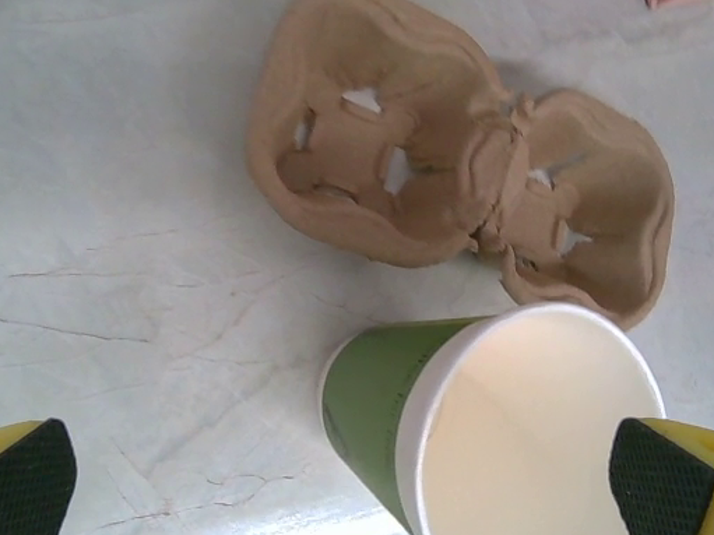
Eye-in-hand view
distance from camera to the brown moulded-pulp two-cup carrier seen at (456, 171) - 232 millimetres
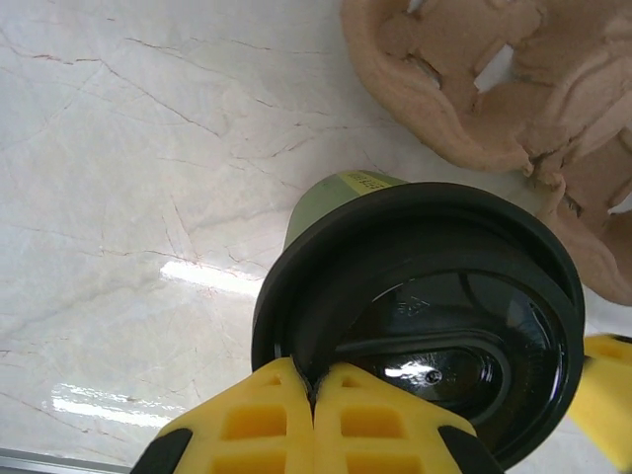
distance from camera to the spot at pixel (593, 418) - 163 millimetres
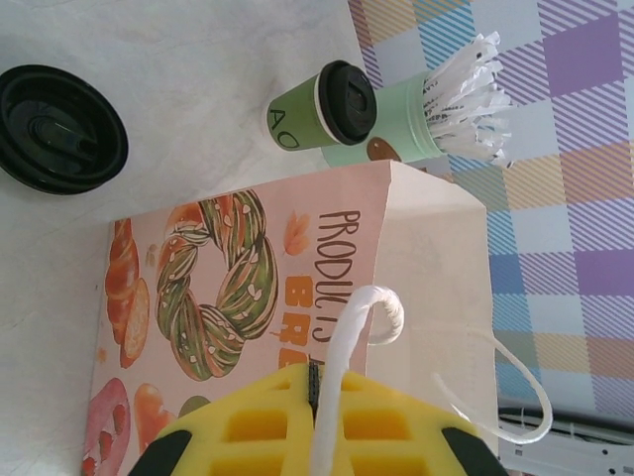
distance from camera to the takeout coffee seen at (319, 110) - 397 millimetres
